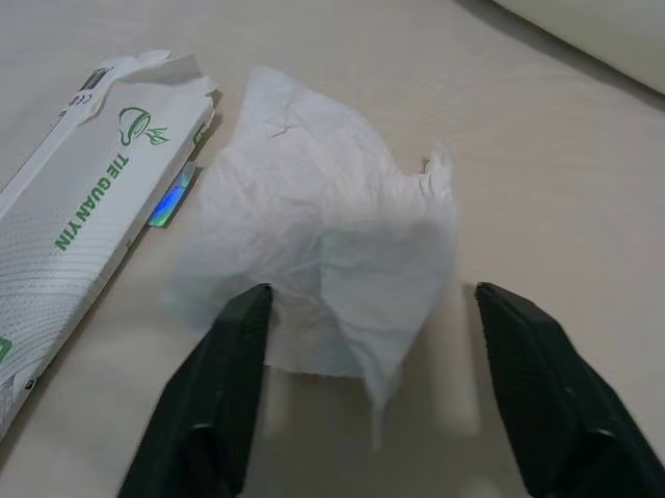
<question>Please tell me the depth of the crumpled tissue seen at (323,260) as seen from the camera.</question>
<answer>~10.6 centimetres</answer>
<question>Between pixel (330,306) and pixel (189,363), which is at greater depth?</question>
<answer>pixel (330,306)</answer>
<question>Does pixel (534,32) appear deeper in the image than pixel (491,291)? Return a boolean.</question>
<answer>true</answer>
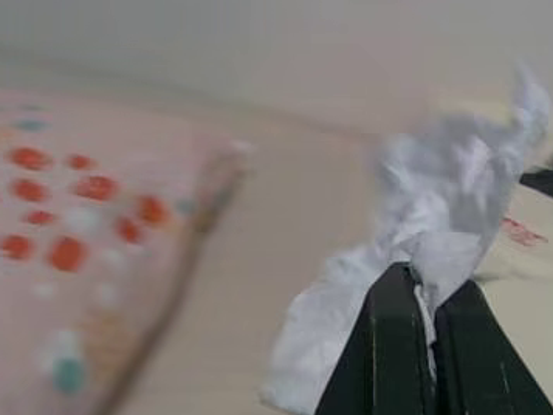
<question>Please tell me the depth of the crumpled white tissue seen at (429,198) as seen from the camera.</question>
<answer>~12.4 centimetres</answer>
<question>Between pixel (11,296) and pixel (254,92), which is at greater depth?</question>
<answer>pixel (254,92)</answer>
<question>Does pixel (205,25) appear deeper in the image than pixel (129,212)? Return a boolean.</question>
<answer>true</answer>
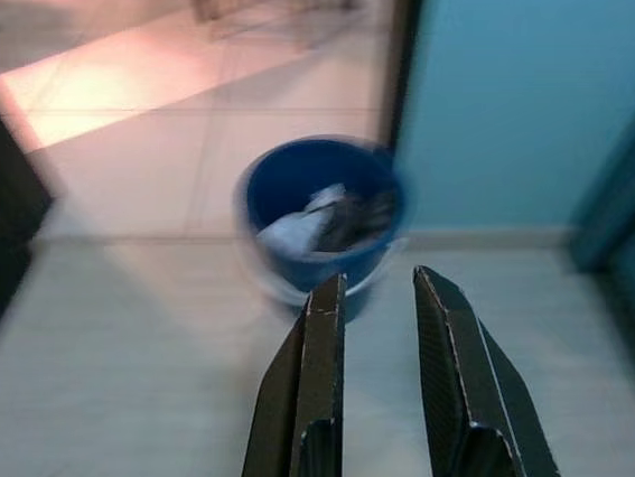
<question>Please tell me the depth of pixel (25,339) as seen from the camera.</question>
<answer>~88.6 centimetres</answer>
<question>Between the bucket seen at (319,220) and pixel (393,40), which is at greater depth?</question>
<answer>the bucket seen at (319,220)</answer>
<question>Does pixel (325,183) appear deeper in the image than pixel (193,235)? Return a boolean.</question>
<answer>false</answer>
